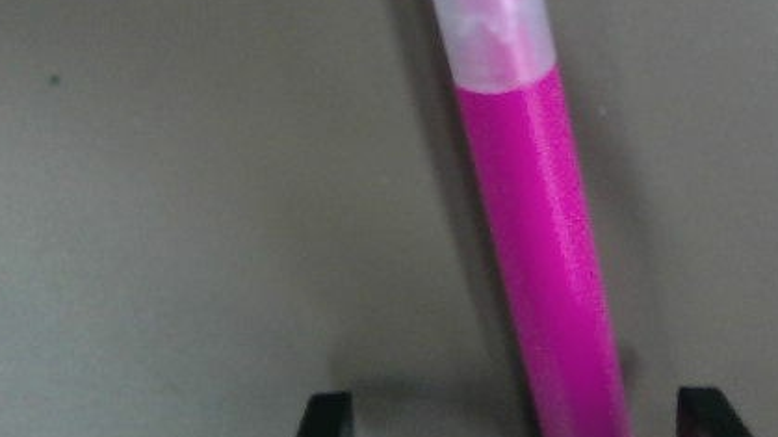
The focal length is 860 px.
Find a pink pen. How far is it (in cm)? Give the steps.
Pixel: (535, 214)
Edge pixels: (482, 205), (582, 181)
Size in pixels = sqrt((582 - 482)^2 + (205 - 181)^2) = 103 px
True size: about 1.6 cm
Distance from the camera = focal length * true size / size in pixels = 860 * 1.6 / 103 = 13.4 cm
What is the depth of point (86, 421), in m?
0.150
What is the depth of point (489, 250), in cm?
14.5
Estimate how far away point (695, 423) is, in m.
0.141
